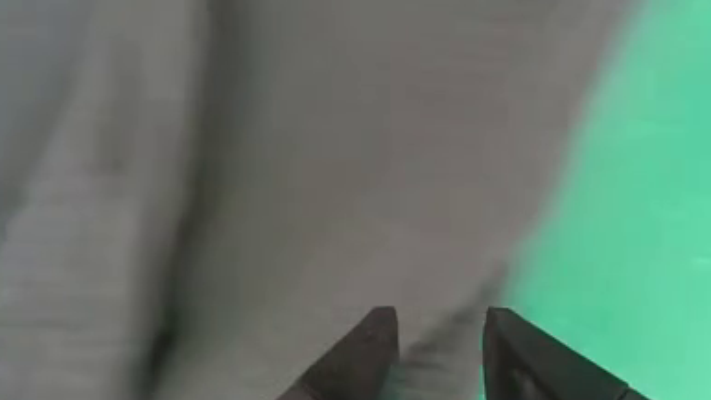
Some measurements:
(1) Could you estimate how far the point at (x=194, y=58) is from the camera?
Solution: 17.8 cm.
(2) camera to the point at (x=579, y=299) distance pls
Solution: 17.5 cm.
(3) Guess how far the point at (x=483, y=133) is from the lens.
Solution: 18.1 cm.
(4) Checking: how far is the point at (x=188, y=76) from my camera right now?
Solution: 17.7 cm.
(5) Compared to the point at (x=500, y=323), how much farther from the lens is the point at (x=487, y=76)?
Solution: 9.0 cm.
